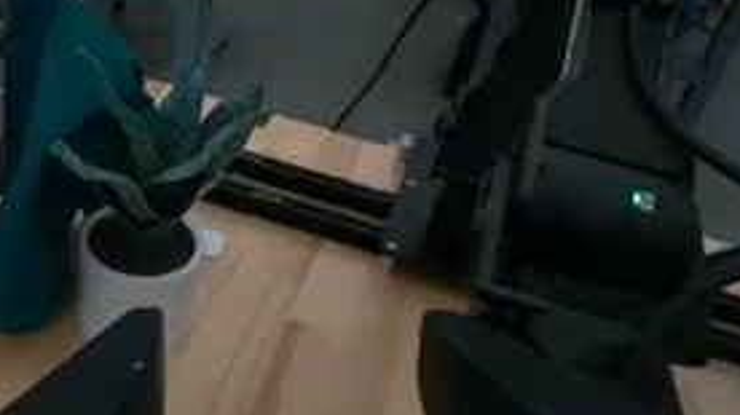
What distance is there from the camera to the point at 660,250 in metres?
0.35

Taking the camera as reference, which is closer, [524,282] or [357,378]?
[524,282]

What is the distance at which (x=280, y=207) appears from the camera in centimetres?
83.8

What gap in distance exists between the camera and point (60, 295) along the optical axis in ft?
2.06

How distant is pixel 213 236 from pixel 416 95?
8.022 ft

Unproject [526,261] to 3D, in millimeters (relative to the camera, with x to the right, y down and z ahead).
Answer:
(60, 21, 359)

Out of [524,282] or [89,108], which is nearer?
[524,282]

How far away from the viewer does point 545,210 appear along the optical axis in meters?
0.35

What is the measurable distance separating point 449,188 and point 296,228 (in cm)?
15.1

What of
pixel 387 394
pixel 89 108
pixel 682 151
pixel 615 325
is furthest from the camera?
pixel 387 394

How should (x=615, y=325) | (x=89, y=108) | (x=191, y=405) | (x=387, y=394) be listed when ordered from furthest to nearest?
(x=387, y=394) > (x=191, y=405) > (x=89, y=108) > (x=615, y=325)

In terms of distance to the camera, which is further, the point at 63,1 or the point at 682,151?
the point at 63,1

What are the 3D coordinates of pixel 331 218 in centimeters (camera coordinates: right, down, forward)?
(-4.0, 1.0, 84.1)

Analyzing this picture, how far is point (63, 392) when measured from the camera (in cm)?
7.7

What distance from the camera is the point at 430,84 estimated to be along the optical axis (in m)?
3.29

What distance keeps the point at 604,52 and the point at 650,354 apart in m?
0.14

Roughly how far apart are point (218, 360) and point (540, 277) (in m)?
0.38

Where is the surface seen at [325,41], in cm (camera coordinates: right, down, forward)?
(-18.4, -65.2, 342.6)

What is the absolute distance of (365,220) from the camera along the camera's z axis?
848 millimetres

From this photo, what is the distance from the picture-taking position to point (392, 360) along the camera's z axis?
0.72 meters

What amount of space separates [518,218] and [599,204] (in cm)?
3.0

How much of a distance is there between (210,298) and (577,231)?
43.7 cm

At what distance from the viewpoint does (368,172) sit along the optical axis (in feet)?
3.06
